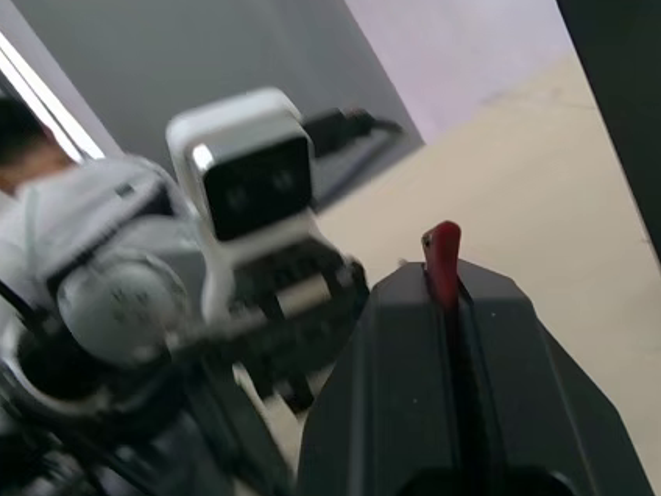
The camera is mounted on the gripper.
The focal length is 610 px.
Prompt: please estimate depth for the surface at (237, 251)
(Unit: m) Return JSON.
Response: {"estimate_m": 0.237}

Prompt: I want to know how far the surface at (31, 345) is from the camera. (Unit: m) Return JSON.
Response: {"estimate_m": 0.332}

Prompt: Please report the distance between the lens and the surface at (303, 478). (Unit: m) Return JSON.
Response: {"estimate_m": 0.063}

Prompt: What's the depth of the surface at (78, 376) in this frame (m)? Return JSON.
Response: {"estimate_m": 0.339}

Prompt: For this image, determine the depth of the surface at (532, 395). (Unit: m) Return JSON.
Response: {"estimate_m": 0.063}

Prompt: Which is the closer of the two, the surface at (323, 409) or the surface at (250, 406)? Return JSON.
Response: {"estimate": "surface at (323, 409)"}

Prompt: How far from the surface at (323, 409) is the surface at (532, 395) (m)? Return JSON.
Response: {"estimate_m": 0.022}

